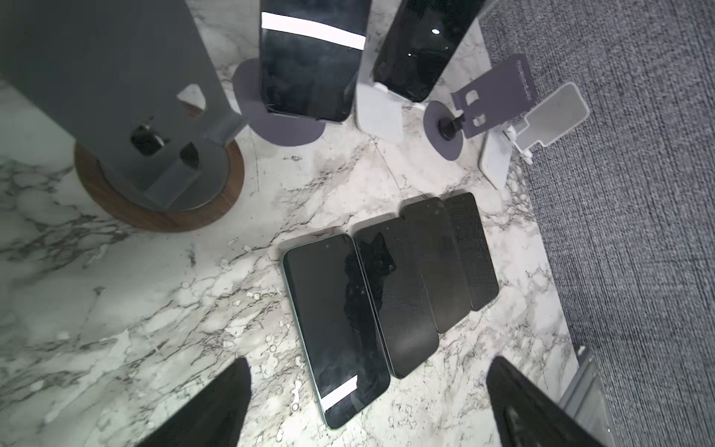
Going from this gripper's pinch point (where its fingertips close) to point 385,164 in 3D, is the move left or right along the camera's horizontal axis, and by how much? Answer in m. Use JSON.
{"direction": "right", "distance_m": 0.022}

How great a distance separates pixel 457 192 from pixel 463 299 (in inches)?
5.56

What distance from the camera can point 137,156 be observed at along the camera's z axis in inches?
4.56

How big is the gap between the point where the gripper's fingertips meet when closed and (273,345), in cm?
13.2

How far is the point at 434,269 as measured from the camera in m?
0.297

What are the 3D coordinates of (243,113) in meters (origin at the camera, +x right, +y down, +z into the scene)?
(-0.108, -0.094, 0.216)

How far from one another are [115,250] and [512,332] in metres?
0.456

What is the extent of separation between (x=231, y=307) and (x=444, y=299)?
226 millimetres

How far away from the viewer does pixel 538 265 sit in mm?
456

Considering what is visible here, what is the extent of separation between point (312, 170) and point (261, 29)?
0.109 meters

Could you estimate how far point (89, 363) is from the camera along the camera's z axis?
0.144m

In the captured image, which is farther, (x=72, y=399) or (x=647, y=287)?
(x=647, y=287)

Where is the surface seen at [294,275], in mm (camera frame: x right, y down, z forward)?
(-61, 35, 206)

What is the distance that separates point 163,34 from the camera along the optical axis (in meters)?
0.105

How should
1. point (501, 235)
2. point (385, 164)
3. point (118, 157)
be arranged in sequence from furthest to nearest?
1. point (501, 235)
2. point (385, 164)
3. point (118, 157)

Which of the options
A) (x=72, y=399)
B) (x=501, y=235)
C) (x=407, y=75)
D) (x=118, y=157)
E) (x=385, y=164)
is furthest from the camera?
(x=501, y=235)

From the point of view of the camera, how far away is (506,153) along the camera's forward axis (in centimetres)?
44.7

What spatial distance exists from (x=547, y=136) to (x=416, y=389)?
39.1 centimetres

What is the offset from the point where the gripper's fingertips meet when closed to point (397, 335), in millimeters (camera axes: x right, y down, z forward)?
(30, 49, 160)

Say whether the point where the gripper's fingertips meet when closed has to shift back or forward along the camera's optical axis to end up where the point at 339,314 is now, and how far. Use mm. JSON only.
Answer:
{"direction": "forward", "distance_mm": 129}

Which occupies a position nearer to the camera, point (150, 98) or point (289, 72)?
point (150, 98)

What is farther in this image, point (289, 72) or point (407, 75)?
point (407, 75)

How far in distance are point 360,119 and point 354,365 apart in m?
0.234

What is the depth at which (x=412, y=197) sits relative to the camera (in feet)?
1.019

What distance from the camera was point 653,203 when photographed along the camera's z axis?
1.344 feet

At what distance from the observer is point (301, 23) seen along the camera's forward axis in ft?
0.524

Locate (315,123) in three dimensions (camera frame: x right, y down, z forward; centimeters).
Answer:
(-5.3, -10.0, 25.3)
